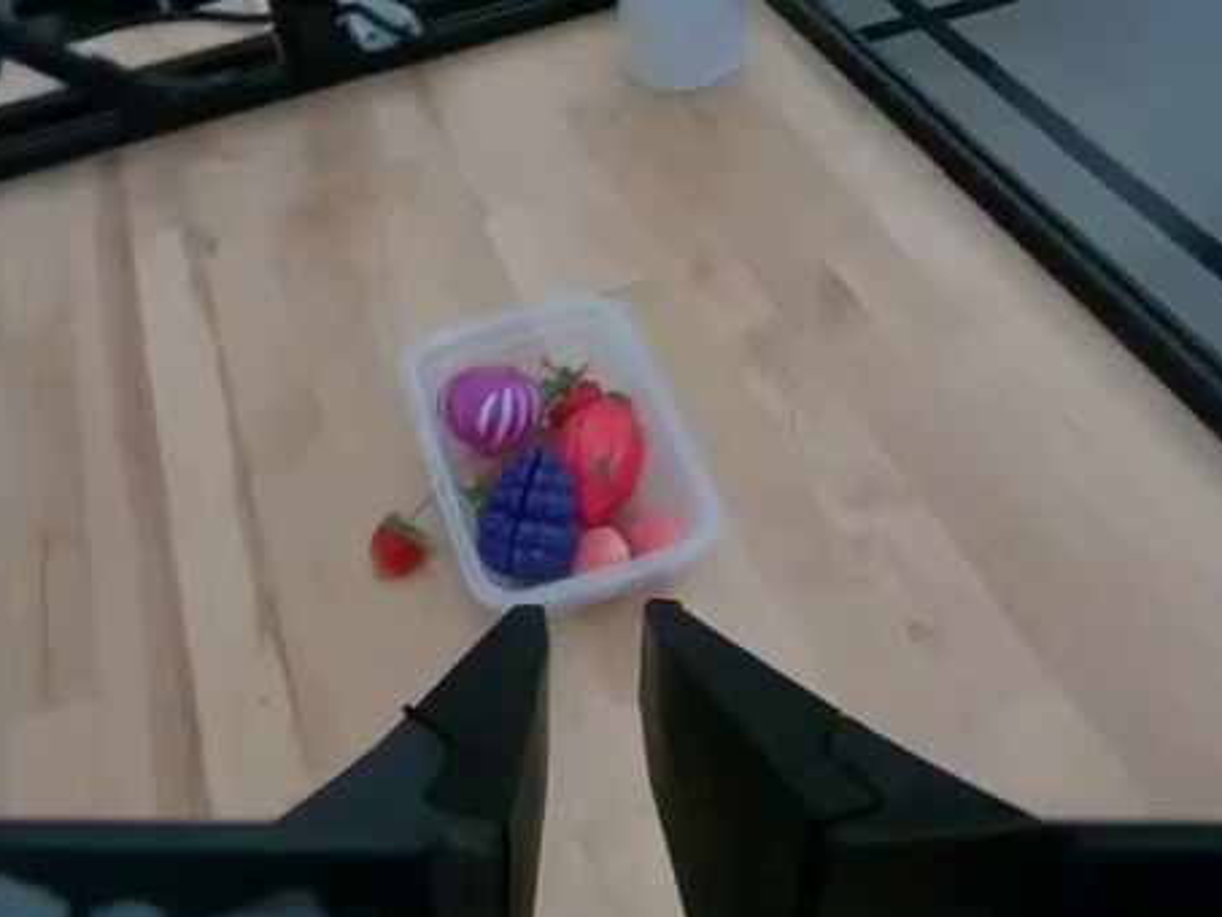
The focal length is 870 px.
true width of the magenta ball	5 cm
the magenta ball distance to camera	44 cm
